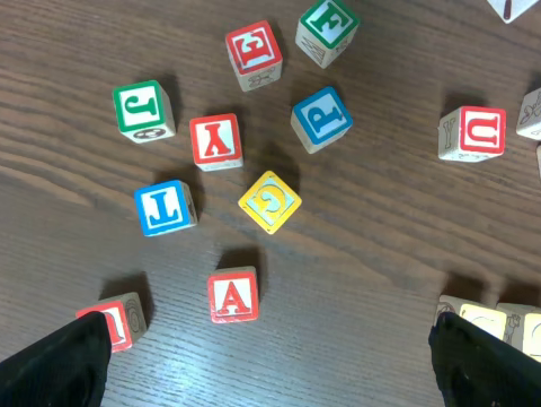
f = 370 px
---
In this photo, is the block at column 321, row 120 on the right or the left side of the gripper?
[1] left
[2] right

2

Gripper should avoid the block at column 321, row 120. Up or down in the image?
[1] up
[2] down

2

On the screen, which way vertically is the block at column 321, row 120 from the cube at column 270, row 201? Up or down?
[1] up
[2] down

1

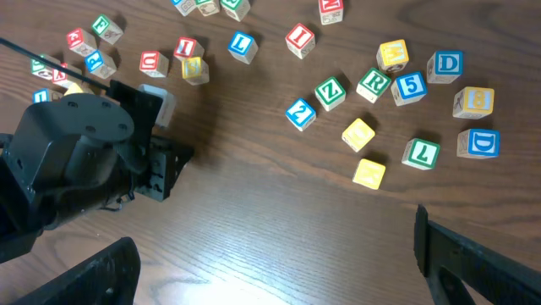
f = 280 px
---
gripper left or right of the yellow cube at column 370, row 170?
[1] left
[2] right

1

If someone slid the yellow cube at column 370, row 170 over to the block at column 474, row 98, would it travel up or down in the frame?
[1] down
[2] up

2

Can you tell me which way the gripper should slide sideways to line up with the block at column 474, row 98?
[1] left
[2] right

2

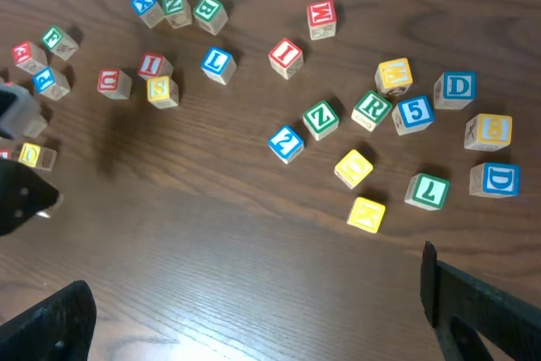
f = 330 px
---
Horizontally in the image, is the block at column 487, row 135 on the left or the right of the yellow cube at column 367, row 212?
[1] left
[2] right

2

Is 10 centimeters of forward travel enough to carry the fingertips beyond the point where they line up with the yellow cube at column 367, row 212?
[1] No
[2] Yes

1

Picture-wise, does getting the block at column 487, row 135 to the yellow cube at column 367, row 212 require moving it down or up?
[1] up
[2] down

2

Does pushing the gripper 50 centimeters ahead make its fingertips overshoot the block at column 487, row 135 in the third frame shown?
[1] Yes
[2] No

1

